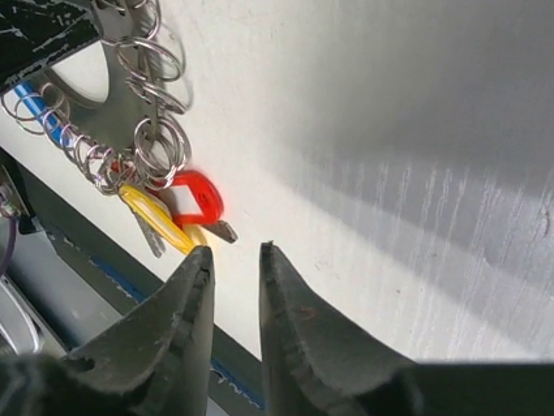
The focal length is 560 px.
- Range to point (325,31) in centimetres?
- 12.4 centimetres.
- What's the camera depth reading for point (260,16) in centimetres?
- 13.6 centimetres.
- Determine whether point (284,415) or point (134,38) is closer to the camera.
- Point (284,415).
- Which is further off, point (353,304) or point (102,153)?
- Point (102,153).
